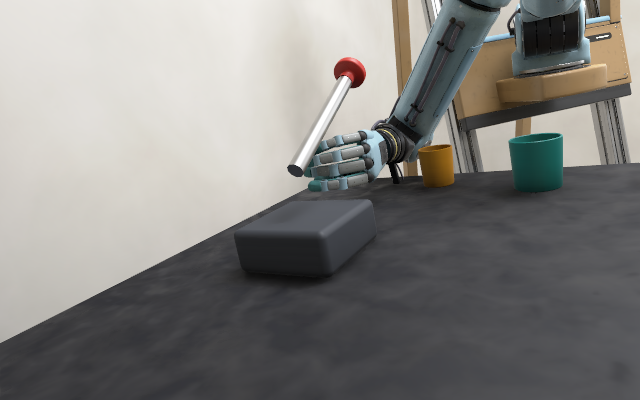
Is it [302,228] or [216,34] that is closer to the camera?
[302,228]

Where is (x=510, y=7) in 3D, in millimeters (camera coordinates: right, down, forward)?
(1219, -1232, 2829)

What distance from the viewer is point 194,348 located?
35.3 centimetres

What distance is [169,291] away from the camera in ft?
1.579

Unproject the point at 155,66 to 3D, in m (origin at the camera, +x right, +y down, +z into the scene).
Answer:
(-0.377, -0.306, 1.012)

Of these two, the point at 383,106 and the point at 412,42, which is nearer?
the point at 383,106

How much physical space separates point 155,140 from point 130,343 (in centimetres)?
71.0

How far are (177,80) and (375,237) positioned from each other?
2.464 feet

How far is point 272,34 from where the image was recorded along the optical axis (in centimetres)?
137.9

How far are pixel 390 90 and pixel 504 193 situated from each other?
162.2 centimetres

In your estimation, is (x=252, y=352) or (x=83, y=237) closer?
(x=252, y=352)

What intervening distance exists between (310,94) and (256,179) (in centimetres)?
42.8

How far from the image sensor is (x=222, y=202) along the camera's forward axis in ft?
3.867

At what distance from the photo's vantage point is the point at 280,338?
34.4 cm

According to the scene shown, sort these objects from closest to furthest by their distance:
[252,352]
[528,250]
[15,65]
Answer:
1. [252,352]
2. [528,250]
3. [15,65]

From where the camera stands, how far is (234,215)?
3.988 feet

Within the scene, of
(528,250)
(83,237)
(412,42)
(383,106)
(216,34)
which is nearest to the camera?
(528,250)

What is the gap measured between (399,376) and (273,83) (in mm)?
1214

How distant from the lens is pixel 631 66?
260.2 centimetres

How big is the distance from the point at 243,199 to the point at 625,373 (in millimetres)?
1080

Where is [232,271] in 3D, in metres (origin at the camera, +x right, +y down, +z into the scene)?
(-0.100, 0.082, 0.506)

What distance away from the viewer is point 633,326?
0.280 metres

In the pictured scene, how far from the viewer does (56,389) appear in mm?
331
